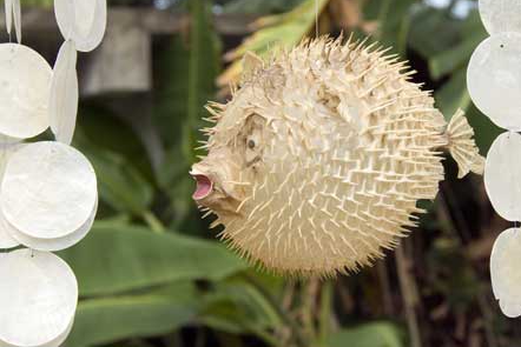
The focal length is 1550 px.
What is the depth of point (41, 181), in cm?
98.2
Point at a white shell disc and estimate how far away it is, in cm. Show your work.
Pixel: (64, 94)
Edge pixels: (61, 141), (67, 40)
Span in pixels = √((67 - 61)² + (141 - 40)²) = 101 px
Actual span ≈ 6.5 cm
Distance = focal length × actual span / span in pixels = 1550 × 6.5 / 101 = 99.8 cm
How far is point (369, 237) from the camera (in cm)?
98.3
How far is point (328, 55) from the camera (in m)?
1.01
